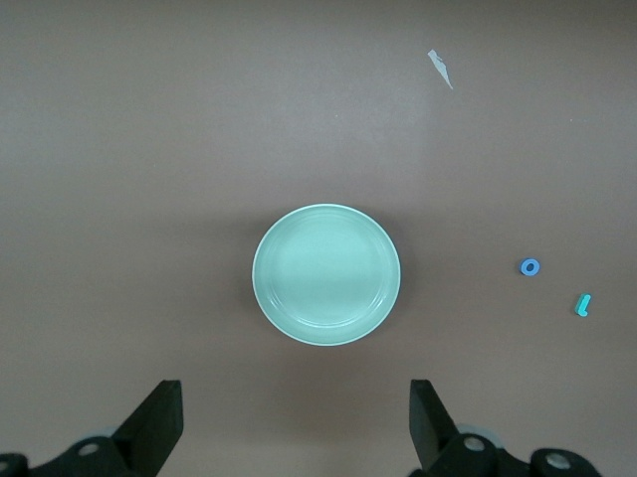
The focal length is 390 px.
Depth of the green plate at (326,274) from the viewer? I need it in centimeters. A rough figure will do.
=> about 54 cm
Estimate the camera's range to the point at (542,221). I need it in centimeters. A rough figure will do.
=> about 52 cm
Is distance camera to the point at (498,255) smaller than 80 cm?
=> yes
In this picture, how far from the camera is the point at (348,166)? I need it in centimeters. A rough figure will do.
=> about 51 cm
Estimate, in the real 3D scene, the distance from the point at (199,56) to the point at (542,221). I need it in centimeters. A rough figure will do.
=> about 50 cm
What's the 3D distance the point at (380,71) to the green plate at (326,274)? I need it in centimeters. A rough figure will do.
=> about 27 cm
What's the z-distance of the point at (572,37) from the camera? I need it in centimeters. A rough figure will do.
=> about 47 cm
